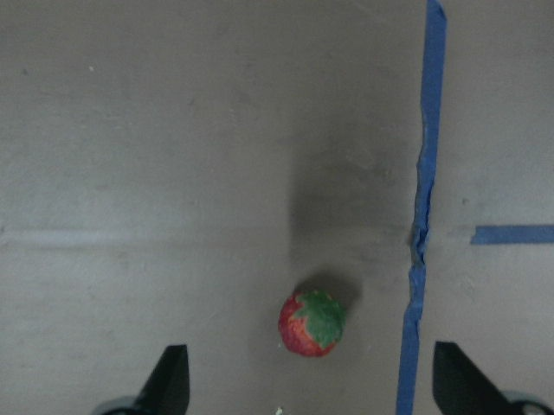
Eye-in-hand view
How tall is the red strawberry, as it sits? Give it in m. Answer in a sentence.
I'd say 0.030 meters.
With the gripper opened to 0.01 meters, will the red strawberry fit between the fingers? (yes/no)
no
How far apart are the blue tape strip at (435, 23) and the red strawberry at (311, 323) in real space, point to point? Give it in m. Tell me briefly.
Around 0.149 meters.
